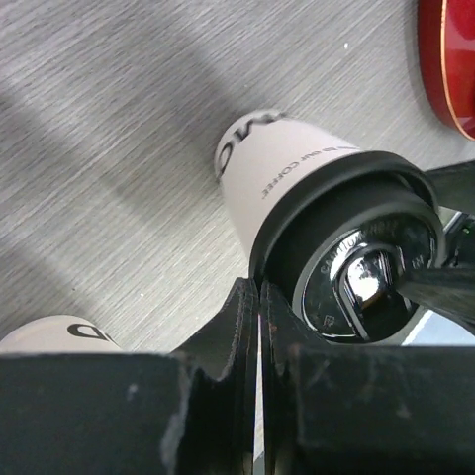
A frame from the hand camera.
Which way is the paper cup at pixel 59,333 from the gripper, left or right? Left.
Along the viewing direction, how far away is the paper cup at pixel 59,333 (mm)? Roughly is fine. It's about 186 mm away.
